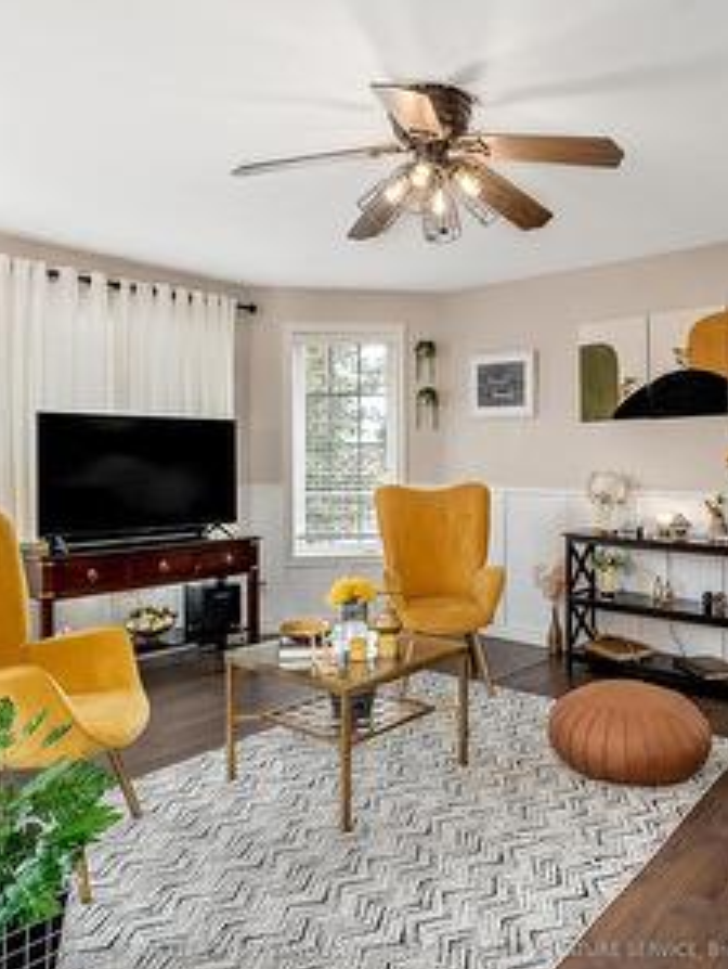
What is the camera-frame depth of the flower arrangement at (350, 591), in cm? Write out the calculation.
Edge pixels: (329, 594), (377, 587)
Actual size across the line of sight ≈ 21.2 cm
Apparent size = √((377 - 329)² + (594 - 587)²) = 49 px
Focal length ≈ 760 px
Distance from the camera = focal length · actual size / apparent size = 760 · 21.2 / 49 = 328.8 cm
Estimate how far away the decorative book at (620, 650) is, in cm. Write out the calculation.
Edge pixels: (585, 642), (652, 655)
Actual size across the line of sight ≈ 38.4 cm
Apparent size = √((652 - 585)² + (655 - 642)²) = 68 px
Distance from the camera = focal length · actual size / apparent size = 760 · 38.4 / 68 = 429.2 cm
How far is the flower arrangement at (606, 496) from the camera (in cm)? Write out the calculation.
Edge pixels: (609, 470), (609, 531)
Actual size across the line of sight ≈ 38.1 cm
Apparent size = 531 - 470 = 61 px
Distance from the camera = focal length · actual size / apparent size = 760 · 38.1 / 61 = 474.7 cm
